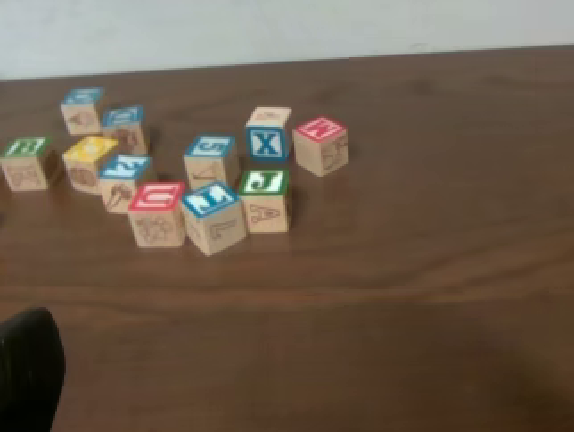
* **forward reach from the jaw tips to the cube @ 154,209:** 9.4 in
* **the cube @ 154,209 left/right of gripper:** left
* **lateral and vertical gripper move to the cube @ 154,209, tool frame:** 4.7 in left / 4.4 in down
